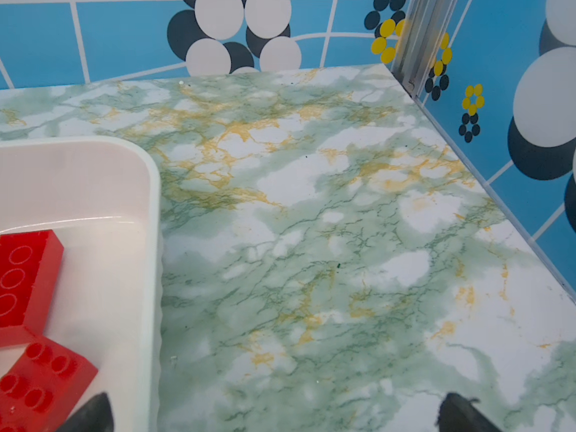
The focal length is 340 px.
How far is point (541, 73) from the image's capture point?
1.048 feet

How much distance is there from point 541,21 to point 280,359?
1.170ft

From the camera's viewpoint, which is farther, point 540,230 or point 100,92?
point 100,92

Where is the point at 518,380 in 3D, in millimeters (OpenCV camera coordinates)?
(135, 91, 203)

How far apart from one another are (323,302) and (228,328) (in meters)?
0.064

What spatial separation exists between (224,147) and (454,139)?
29.0 centimetres

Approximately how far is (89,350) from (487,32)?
45.3 centimetres

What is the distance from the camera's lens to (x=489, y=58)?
1.216 ft

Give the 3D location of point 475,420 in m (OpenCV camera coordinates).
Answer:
(0.044, 0.045, 0.080)

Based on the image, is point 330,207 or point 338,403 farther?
point 330,207

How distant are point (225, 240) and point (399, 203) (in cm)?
14.7

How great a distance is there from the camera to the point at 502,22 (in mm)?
353

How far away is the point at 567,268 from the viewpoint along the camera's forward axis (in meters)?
0.302

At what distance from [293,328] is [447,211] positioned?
0.164 meters

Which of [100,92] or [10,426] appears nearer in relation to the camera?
[10,426]

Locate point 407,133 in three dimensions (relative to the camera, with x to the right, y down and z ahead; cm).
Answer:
(12.0, -7.8, 34.9)

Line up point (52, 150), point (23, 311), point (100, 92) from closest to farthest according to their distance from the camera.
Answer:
point (23, 311) < point (52, 150) < point (100, 92)

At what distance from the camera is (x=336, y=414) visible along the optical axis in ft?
0.599

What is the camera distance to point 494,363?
208 millimetres

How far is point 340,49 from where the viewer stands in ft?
1.474

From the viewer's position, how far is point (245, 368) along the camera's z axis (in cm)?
19.2

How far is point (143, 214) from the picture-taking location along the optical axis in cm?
23.6

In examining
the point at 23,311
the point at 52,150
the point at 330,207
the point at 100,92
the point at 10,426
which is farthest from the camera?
the point at 100,92
